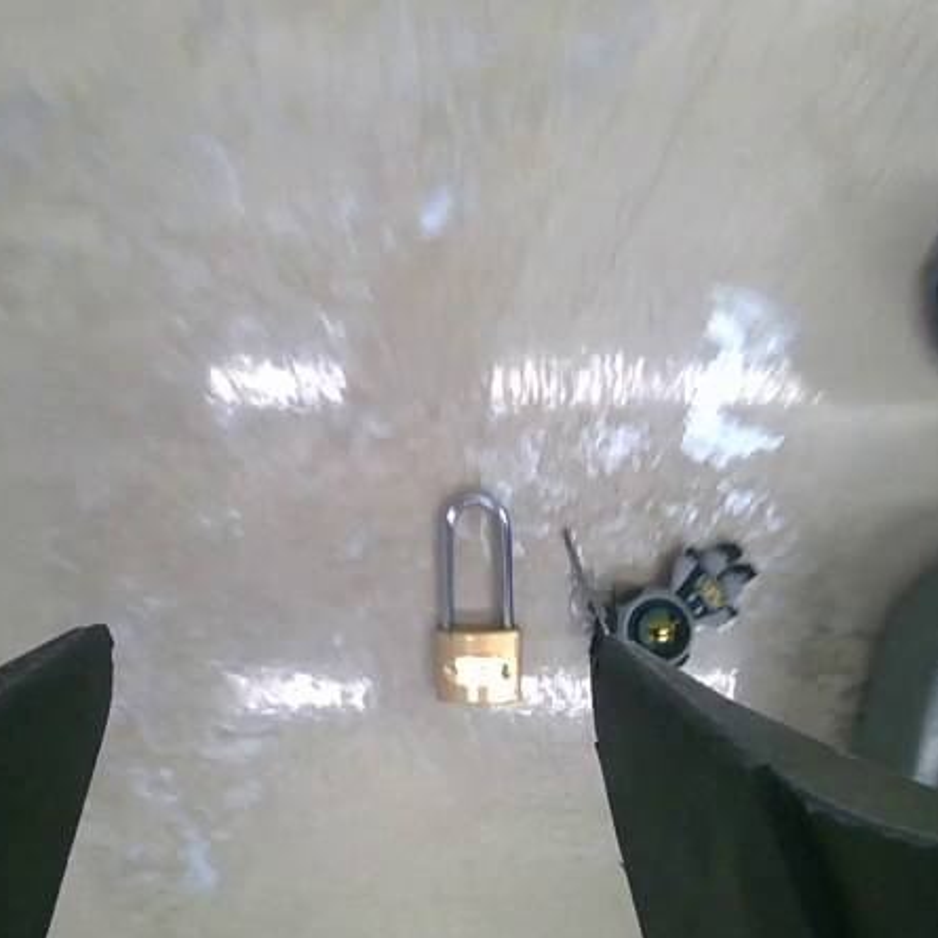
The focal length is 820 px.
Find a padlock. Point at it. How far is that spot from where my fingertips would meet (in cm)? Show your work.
Where the fingertips would meet: pixel (347, 648), depth ≈ 14.8 cm
Padlock: pixel (475, 654), depth ≈ 28.7 cm
Ahead = object depth - fingertip depth = 28.7 - 14.8 = 13.9 cm
Right of the fingertips ≈ 3.7 cm
Down from the fingertips ≈ 2.5 cm
Straight-line distance = √(ahead² + right² + down²) = √(13.9² + 3.7² + 2.5²) = 14.6 cm
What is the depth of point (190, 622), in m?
0.300
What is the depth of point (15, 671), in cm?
11.5
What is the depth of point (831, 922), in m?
0.068
